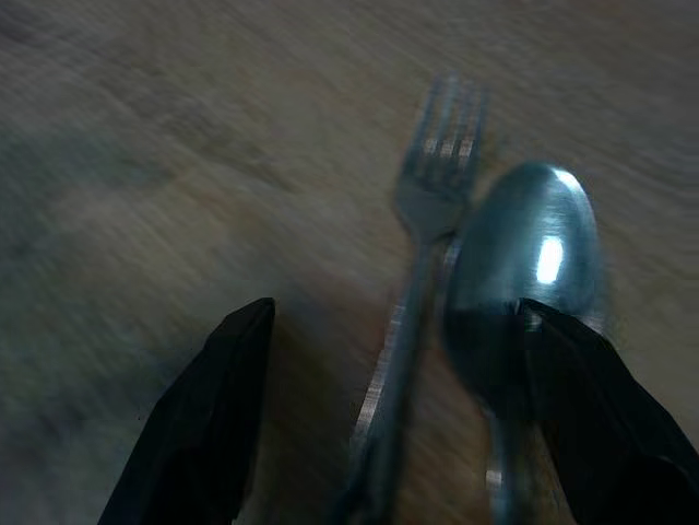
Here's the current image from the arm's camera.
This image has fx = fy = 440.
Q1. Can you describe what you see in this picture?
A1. I see a metal fork and a metal spoon lying side by side on a brownish surface that looks like wood, with the two dark fingers of my gripper reaching in from the bottom of a dim, slightly blurry view.

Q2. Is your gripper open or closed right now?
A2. It's open.

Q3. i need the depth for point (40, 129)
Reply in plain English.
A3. Roughly 136 millimetres.

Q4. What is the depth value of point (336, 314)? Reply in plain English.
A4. 109 millimetres, roughly.

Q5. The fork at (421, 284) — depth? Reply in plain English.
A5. 111 millimetres, roughly.

